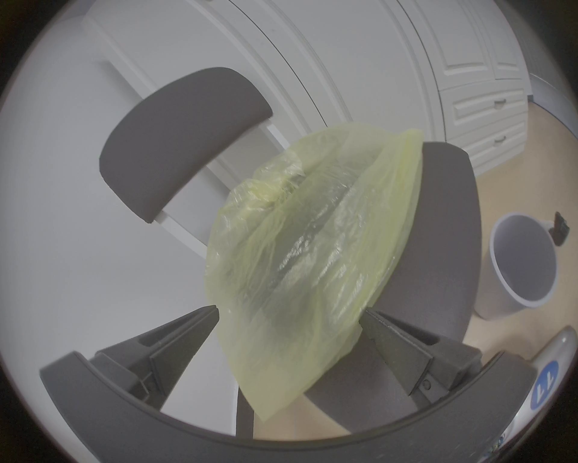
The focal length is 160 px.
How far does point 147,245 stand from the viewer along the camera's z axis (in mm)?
408

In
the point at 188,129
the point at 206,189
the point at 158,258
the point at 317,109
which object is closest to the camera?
the point at 188,129

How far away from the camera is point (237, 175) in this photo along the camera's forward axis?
510 millimetres

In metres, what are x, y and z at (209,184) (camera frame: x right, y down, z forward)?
(-0.388, -0.229, 0.691)

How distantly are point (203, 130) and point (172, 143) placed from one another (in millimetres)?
65

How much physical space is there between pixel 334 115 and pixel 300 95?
0.364 feet

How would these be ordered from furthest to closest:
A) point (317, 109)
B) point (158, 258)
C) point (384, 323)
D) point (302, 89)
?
point (158, 258) > point (317, 109) > point (302, 89) > point (384, 323)

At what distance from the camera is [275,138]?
37.0cm

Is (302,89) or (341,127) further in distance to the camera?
(302,89)

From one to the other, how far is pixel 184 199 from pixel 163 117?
449 millimetres

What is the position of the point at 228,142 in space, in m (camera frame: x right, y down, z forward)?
(-0.129, -0.191, 0.291)

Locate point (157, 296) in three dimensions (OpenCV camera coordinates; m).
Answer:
(-0.408, 0.199, 0.374)

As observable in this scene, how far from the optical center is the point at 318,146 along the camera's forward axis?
266 millimetres

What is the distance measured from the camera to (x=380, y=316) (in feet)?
0.226

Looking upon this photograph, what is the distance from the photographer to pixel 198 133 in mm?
247

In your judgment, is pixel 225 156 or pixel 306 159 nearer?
pixel 306 159

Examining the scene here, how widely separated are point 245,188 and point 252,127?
0.168m

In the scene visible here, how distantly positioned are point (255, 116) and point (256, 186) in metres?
0.184

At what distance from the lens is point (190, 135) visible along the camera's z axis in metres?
0.239

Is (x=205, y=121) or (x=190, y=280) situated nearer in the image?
(x=205, y=121)

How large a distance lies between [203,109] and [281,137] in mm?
204

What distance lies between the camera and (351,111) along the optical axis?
13.89 inches

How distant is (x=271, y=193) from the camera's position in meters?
0.286
